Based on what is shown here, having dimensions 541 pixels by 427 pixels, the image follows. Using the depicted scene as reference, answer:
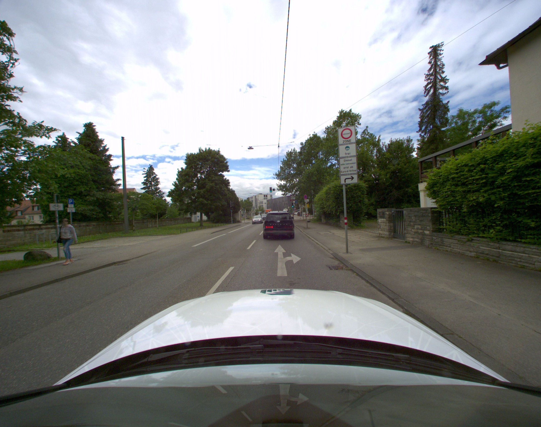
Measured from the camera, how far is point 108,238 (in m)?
17.9

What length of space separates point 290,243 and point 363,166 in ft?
49.9

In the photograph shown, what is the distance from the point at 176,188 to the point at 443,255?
2823cm

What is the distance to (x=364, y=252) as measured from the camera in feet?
23.2

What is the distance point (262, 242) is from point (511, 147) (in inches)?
360

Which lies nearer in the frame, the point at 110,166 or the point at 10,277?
the point at 10,277

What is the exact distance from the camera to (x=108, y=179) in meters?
21.1

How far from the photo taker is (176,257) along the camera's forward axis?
8.03 meters

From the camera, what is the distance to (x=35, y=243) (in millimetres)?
14330

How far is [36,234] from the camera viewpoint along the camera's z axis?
14.7m

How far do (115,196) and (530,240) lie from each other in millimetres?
26470

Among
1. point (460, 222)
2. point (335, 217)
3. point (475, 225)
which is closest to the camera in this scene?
point (475, 225)

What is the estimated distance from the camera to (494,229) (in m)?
5.09

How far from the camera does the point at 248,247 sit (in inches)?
360

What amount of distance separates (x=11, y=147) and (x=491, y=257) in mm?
13446

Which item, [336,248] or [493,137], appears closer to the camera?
[493,137]

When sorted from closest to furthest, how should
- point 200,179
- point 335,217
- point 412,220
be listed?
point 412,220 → point 335,217 → point 200,179

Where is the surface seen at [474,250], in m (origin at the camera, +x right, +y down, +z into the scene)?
(5.41, 1.01, 5.46)

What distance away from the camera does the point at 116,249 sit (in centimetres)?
1149

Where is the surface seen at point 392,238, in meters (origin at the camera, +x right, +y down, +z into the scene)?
(5.49, 1.21, 9.36)

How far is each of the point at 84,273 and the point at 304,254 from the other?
7466 millimetres

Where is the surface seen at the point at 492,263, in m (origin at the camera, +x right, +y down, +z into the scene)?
(5.14, 1.18, 4.78)

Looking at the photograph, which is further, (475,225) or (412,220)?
(412,220)
